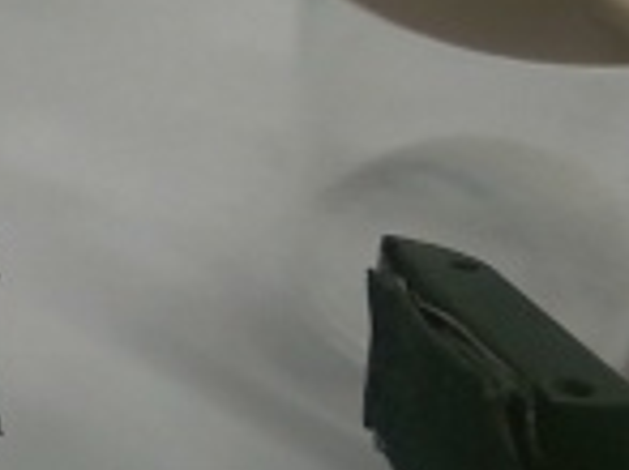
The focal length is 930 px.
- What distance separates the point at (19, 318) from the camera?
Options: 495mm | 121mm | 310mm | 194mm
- 194mm
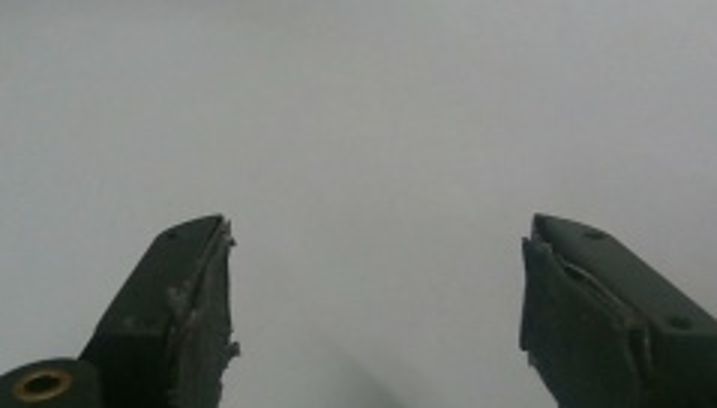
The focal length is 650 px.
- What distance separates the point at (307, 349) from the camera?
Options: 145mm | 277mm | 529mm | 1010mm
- 145mm
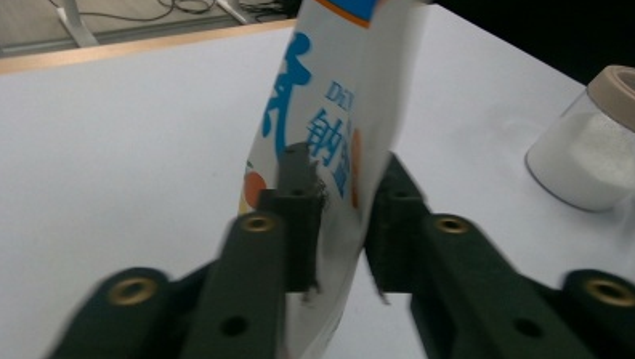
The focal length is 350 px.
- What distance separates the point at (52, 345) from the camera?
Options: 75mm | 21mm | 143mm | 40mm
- 143mm
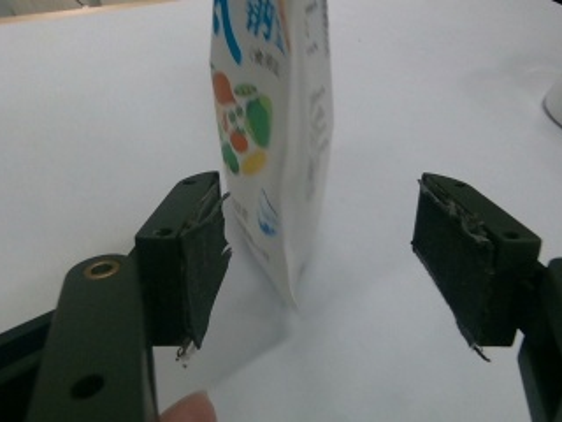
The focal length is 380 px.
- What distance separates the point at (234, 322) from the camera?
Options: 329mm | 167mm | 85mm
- 167mm
